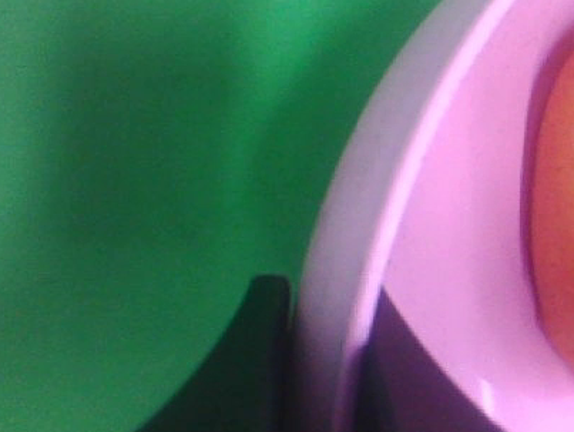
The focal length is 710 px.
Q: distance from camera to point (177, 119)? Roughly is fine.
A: Maybe 0.17 m.
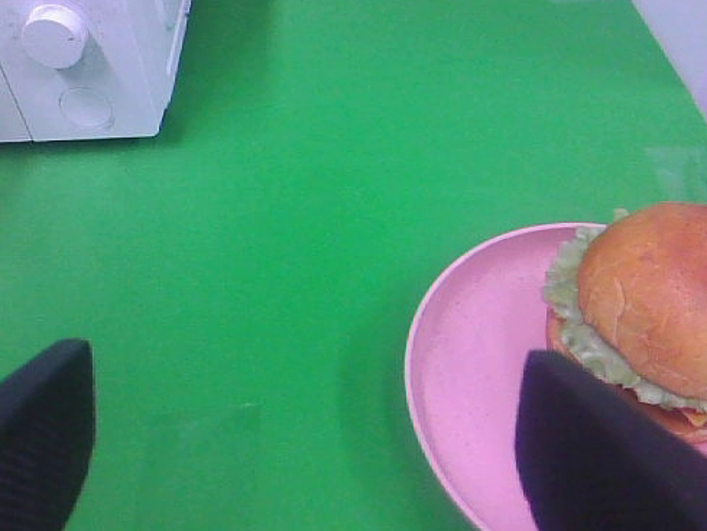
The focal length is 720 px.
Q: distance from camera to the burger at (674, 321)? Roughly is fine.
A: Maybe 0.30 m.
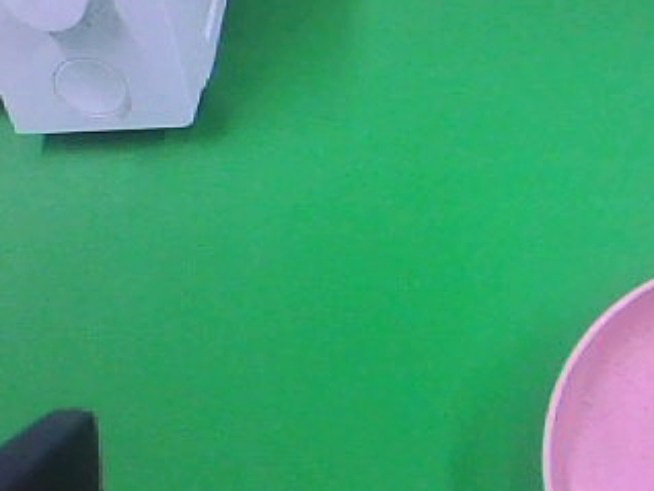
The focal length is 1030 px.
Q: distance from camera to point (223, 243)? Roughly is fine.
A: Maybe 0.48 m.
